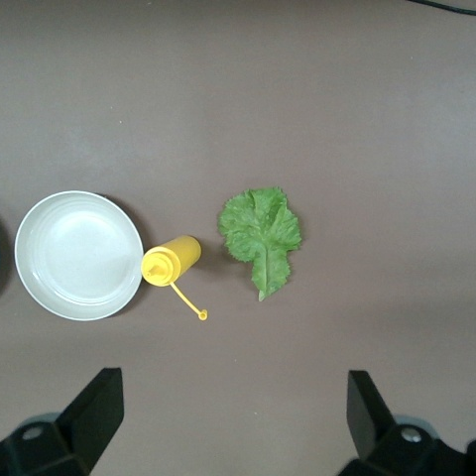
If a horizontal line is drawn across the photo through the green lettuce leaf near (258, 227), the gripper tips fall below it.
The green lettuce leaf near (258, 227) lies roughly 41 centimetres from the fingertips.
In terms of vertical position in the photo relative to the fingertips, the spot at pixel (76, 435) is further down.
